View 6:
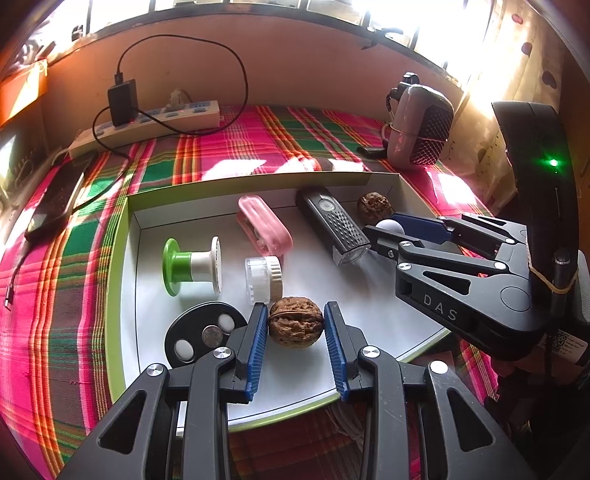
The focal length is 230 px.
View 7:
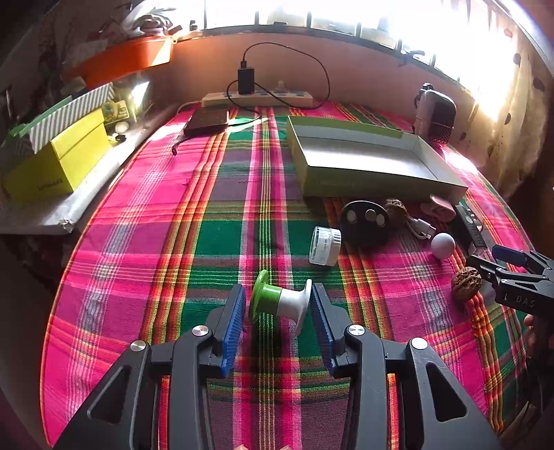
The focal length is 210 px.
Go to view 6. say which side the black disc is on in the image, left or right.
left
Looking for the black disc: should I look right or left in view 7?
right
